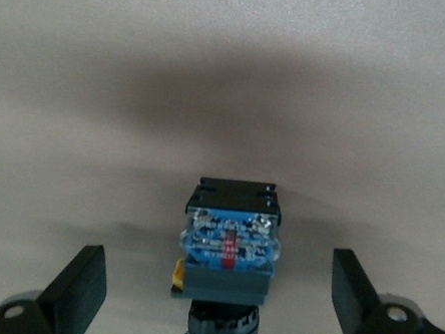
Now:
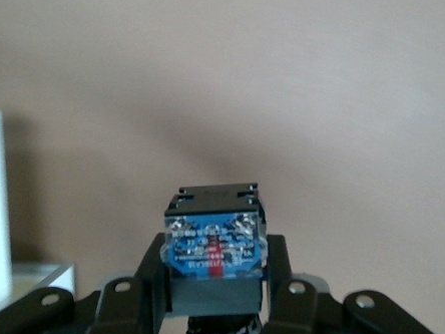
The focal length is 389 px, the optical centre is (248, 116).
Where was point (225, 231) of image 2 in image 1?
moved
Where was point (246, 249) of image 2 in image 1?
moved
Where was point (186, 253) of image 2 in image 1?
moved
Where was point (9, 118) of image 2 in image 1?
out of view
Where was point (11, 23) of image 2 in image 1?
out of view
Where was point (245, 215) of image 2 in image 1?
moved
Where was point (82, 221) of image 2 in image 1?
out of view
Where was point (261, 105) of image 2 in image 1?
out of view
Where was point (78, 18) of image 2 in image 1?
out of view
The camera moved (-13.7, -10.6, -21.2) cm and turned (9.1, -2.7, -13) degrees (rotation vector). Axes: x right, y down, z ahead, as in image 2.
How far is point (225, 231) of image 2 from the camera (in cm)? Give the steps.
Match in image 1: it moved, so can't triangulate
Depth by eye ≈ 13.4 cm
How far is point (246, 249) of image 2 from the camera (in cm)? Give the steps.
Match in image 1: it moved, so can't triangulate
Depth by eye ≈ 13.5 cm
